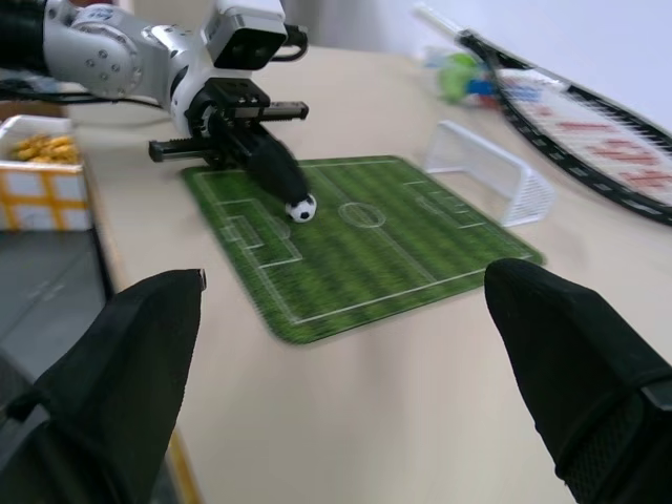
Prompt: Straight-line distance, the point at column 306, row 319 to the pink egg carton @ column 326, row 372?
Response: No pink egg carton in view, so I can't say.

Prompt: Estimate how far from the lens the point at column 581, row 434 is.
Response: around 68mm

